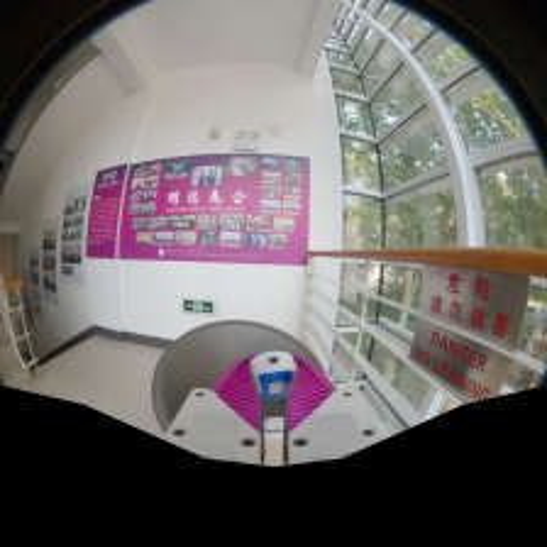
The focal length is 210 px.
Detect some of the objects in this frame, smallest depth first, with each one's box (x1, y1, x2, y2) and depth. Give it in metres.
1. white metal railing: [303, 256, 545, 427], 1.406 m
2. purple wall poster: [85, 164, 127, 259], 1.965 m
3. photo poster: [120, 154, 310, 266], 2.131 m
4. green exit sign: [183, 300, 212, 313], 2.192 m

